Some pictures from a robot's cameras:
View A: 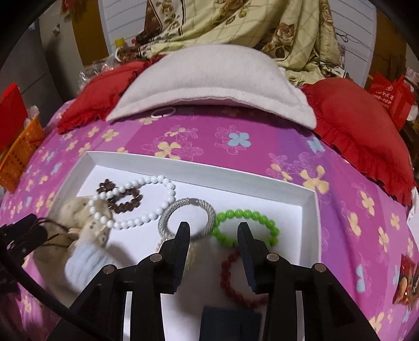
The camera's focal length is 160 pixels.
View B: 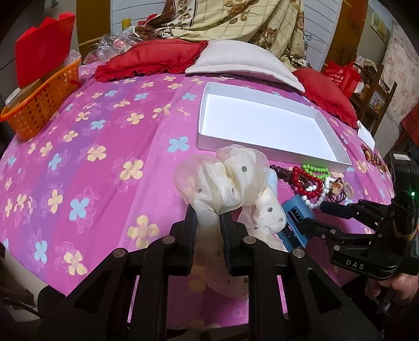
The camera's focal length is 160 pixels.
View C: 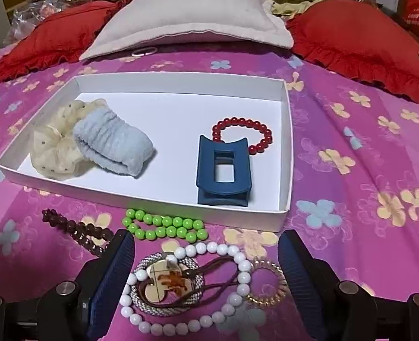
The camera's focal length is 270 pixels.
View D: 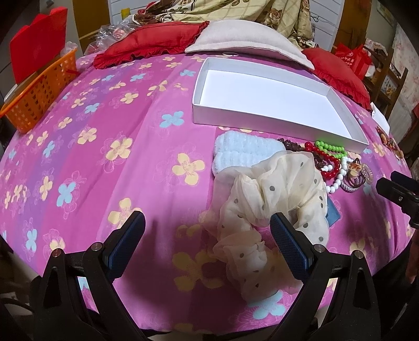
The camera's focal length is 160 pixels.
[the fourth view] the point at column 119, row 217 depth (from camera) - 14.5 centimetres
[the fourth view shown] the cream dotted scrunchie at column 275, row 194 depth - 10.8 centimetres
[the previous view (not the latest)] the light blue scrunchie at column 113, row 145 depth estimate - 25.8 centimetres
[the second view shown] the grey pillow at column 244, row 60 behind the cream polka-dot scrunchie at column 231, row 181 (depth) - 30.8 centimetres
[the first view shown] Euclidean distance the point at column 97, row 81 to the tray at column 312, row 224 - 60.0 centimetres
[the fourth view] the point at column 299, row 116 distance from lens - 24.9 centimetres
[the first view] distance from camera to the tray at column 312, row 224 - 13.9 centimetres
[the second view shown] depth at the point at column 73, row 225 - 15.5 centimetres
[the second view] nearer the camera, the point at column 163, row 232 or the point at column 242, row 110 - the point at column 163, row 232
